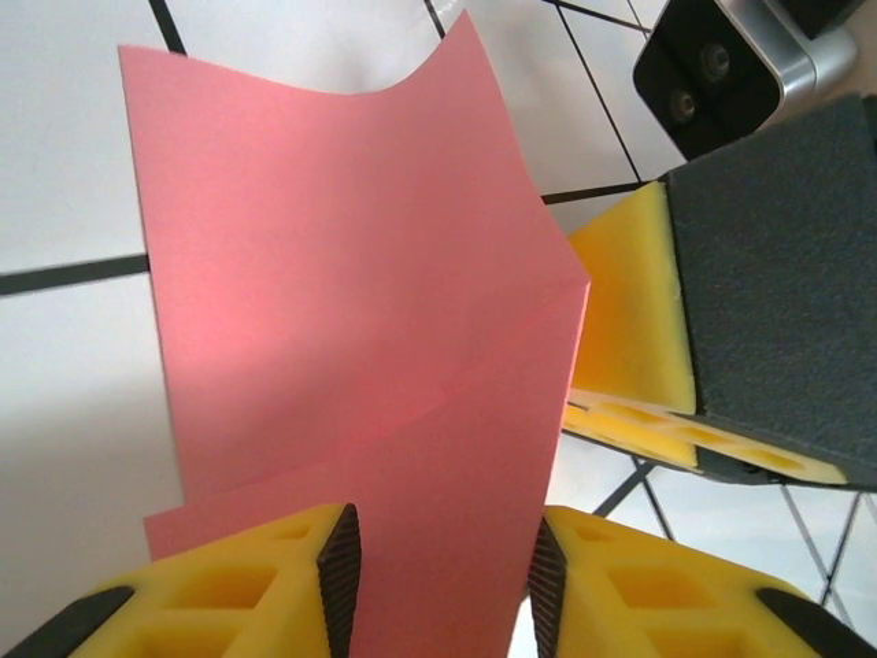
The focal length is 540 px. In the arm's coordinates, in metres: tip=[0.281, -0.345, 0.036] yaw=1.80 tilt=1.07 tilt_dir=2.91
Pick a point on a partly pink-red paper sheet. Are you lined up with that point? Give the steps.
Partly pink-red paper sheet: at (370, 284)
Spot straight below the gripper: (444, 529)
Error right in the picture ≈ -0.002 m
Error up in the picture ≈ 0.060 m
Picture right, in the arm's axes = (cos(yaw), sin(yaw)) = (cos(1.80), sin(1.80)) = (-0.227, 0.974)
Picture up, in the arm's axes = (-sin(yaw), cos(yaw)) = (-0.974, -0.227)
Move = error right × picture right + error up × picture up = -0.002 × (-0.227, 0.974) + 0.060 × (-0.974, -0.227) = (-0.058, -0.016) m
Target = tip + move = (0.281, -0.345) + (-0.058, -0.016) = (0.223, -0.361) m
Length of the move = √((-0.058)² + (-0.016)²) = 0.060 m
Lined up (within 0.02 m)? 0.060 ≥ 0.02, so no
